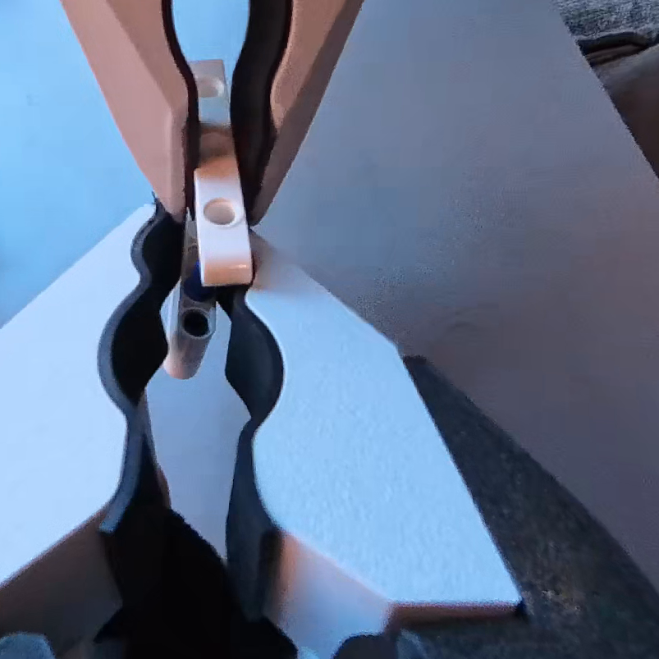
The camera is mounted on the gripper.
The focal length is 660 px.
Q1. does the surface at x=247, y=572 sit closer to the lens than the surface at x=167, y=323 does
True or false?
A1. true

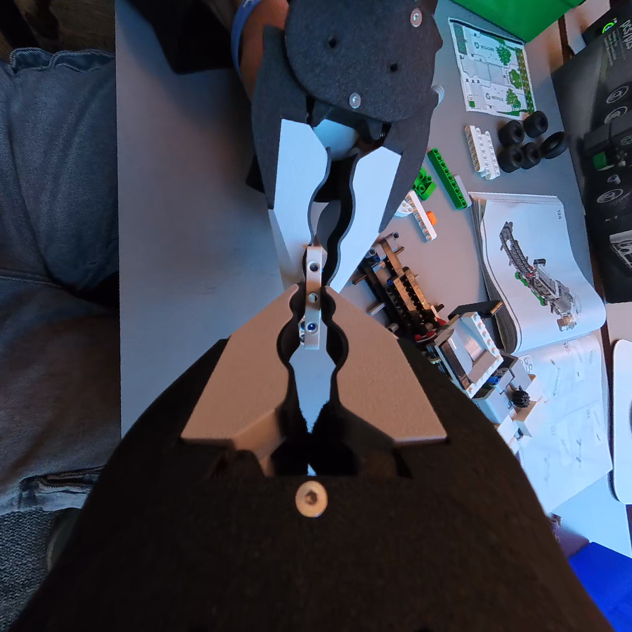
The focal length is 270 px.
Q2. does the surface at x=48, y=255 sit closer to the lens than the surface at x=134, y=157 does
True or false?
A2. false

